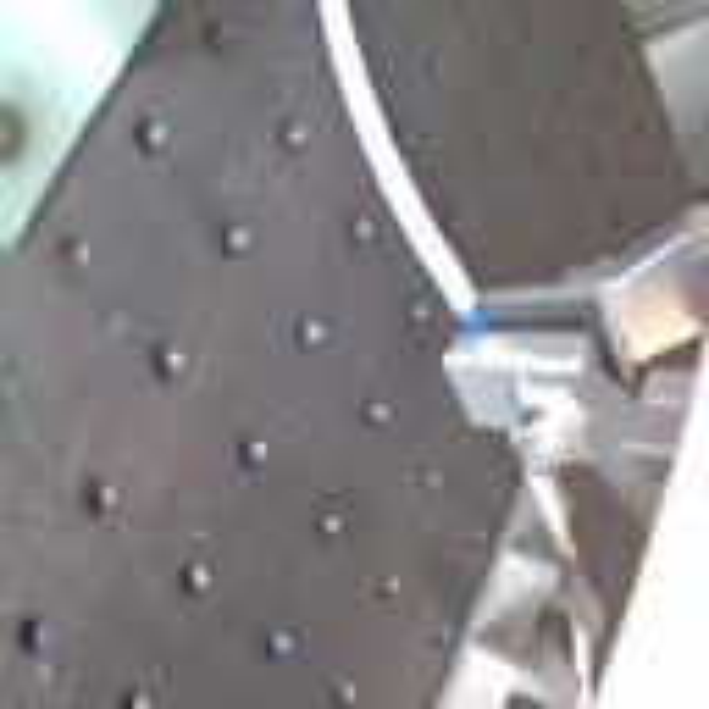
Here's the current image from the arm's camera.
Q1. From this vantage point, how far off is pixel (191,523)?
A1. roughly 0.116 m

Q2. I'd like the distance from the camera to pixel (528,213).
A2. roughly 0.187 m

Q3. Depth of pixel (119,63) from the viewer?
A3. roughly 0.096 m

